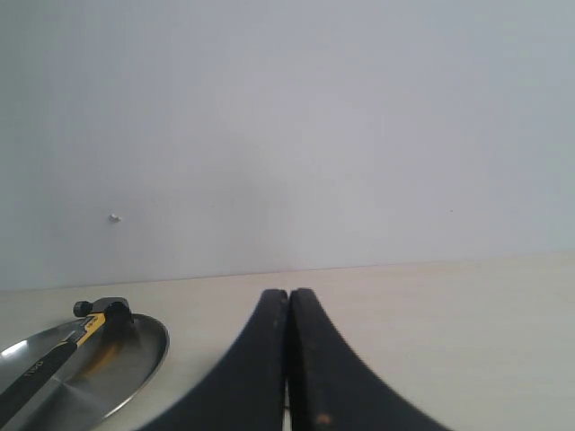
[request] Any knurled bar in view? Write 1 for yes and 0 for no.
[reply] 0
[request] Point to a plate, then give the depth in centimeters.
[reply] (136, 359), 55.3 cm
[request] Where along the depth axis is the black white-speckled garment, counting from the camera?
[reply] There isn't a black white-speckled garment in this view.
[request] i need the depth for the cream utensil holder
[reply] I'd need a view that shows the cream utensil holder, and this one doesn't.
